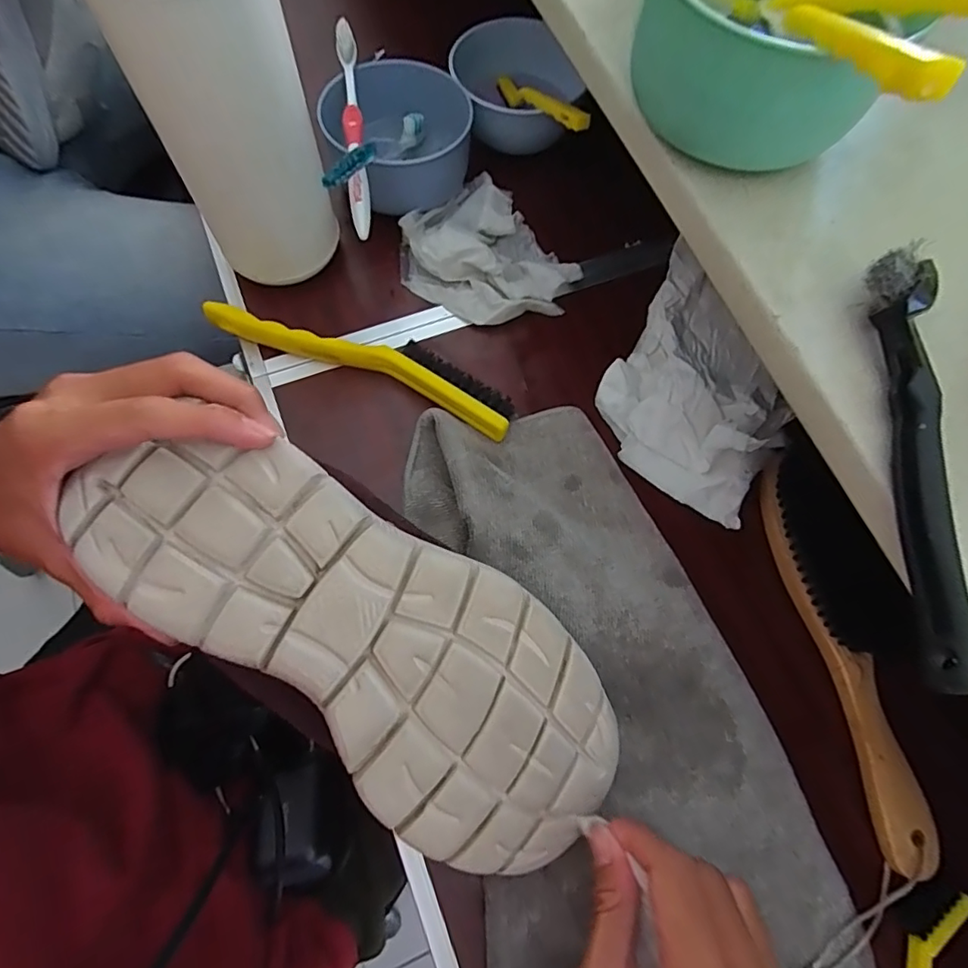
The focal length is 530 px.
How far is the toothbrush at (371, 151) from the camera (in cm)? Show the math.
Edge pixels: (322, 186), (423, 123)
True size parallel to the image plane ≈ 8.3 cm
Size in pixels = sqrt((423 - 322)^2 + (186 - 123)^2) = 119 px
Distance = focal length * true size / size in pixels = 530 * 8.3 / 119 = 37.0 cm
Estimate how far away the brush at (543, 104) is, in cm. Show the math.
Edge pixels: (497, 87), (589, 126)
True size parallel to the image plane ≈ 7.7 cm
Size in pixels = sqrt((589 - 497)^2 + (126 - 87)^2) = 100 px
Distance = focal length * true size / size in pixels = 530 * 7.7 / 100 = 40.8 cm
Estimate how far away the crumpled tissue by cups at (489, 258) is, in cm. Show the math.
Edge pixels: (449, 201), (561, 314)
True size parallel to the image plane ≈ 11.9 cm
Size in pixels = sqrt((561 - 449)^2 + (314 - 201)^2) = 159 px
Distance = focal length * true size / size in pixels = 530 * 11.9 / 159 = 39.7 cm
